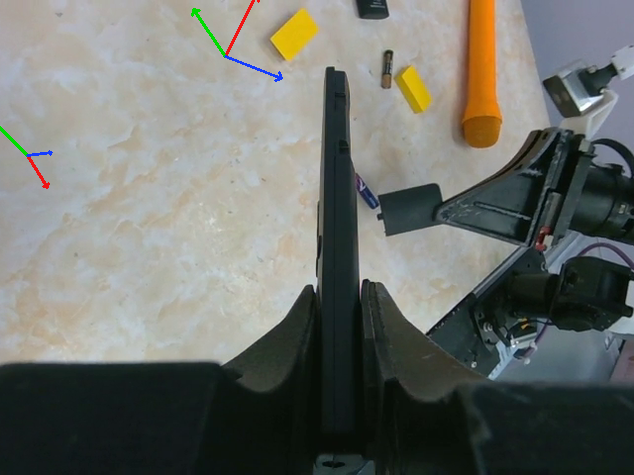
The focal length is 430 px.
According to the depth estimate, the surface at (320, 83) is 42.6 centimeters from the camera.
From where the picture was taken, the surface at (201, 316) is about 35.3 centimeters away.
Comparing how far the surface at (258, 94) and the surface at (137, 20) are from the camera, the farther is the surface at (258, 94).
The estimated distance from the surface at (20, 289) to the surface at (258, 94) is 23.5 centimeters.
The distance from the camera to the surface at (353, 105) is 45.0 centimeters.
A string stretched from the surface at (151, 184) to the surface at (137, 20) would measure 12.4 centimeters.
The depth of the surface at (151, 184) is 33.5 centimeters.
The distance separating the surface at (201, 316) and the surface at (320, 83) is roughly 24.9 centimeters.
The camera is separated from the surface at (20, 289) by 28.7 centimeters.
